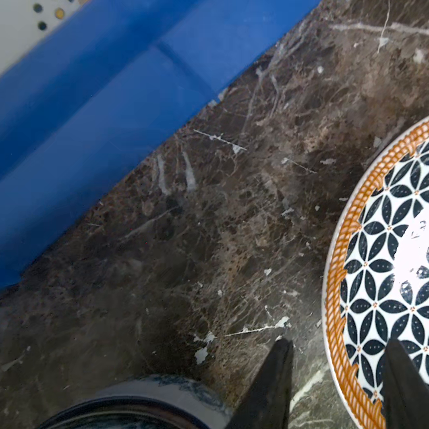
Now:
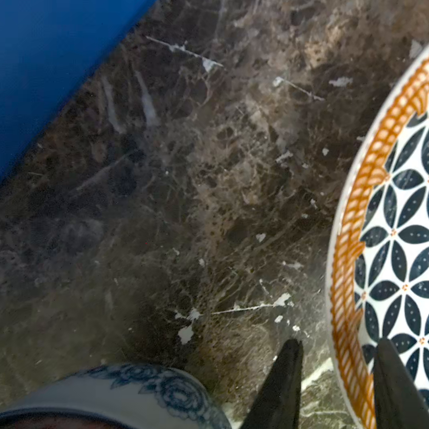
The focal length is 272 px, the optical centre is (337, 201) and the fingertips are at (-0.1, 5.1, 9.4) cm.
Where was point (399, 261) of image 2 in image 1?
[370, 285]
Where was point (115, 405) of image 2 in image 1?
[166, 396]
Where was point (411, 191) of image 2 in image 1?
[376, 236]
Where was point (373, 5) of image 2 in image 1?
[349, 114]
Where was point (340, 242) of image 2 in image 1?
[332, 268]
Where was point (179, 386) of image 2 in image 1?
[205, 389]
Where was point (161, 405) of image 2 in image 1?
[196, 399]
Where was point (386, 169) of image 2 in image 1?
[359, 222]
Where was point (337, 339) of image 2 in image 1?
[330, 336]
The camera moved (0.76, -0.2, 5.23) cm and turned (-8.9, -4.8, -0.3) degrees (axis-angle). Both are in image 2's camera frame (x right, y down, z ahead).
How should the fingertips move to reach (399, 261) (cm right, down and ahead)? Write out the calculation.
Match in image 1: (370, 285)
Lens distortion: small, but non-square pixels can throw off triangulation
Estimated depth ≈ 11.5 cm
Right of the camera ≈ 2.7 cm
Down from the camera ≈ 2.4 cm
Offset = (right, down, depth) − fingertips = (2.7, 2.4, 11.5) − (-0.1, 5.1, 9.4) = (2.8, -2.7, 2.1) cm
Between the fingers? no
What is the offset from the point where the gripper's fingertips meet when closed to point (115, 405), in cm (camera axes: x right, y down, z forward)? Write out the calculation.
Match in image 1: (166, 396)
Lens distortion: small
Without the rotation = (166, 396) rotated by (8.9, 4.8, 0.3) degrees = (209, 331)
Shift in x = 209 − 115 = 94 px
Pixels from centre = 209 − 337 = -128 px
Depth = (focal length × move right − pixels from centre × move ahead) ÷ shift = (272 × 0.76 − (-128) × 5.23) ÷ 94 = (206.72 − (-669.44)) ÷ 94 = 876.16 ÷ 94 = 9.3 cm
Right of the camera ≈ -7.6 cm
Down from the camera ≈ 6.6 cm
Offset = (right, down, depth) − fingertips = (-7.6, 6.6, 9.3) − (-0.1, 5.1, 9.4) = (-7.5, 1.5, -0.1) cm
Between the fingers? no
